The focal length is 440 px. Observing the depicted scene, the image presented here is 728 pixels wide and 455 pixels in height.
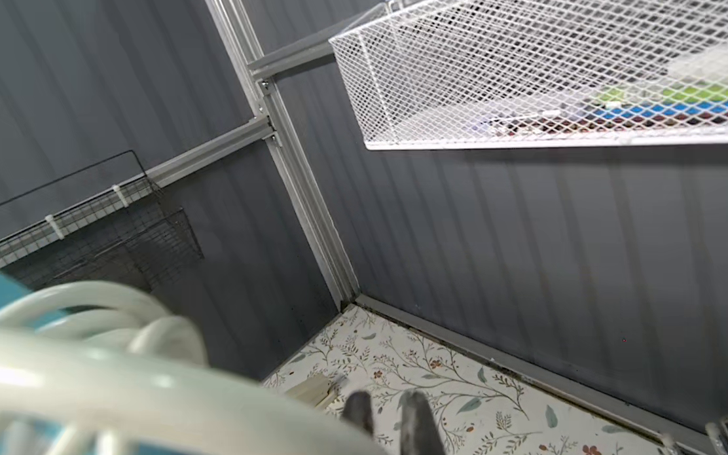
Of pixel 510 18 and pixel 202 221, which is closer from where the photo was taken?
pixel 510 18

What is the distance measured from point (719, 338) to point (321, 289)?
68.5cm

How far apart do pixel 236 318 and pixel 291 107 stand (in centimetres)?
37.1

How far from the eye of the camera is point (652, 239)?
0.385m

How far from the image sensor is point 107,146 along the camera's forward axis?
70.0 cm

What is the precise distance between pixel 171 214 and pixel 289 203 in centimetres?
21.3

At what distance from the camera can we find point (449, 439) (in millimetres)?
558

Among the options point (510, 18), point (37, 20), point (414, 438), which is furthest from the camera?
point (37, 20)

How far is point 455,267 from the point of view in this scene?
2.125ft

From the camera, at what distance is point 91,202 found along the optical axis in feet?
2.241

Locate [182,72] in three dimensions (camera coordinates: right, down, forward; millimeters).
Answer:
(-308, -248, 746)

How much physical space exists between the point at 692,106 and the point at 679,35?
0.062 meters

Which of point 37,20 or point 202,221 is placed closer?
point 37,20

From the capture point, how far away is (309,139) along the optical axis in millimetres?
808

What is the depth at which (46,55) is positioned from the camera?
0.642 meters

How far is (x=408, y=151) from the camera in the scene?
596 mm

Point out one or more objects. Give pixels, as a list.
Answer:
- cord (90, 380)

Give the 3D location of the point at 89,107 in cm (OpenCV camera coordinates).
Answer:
(-41.4, -17.3, 67.9)
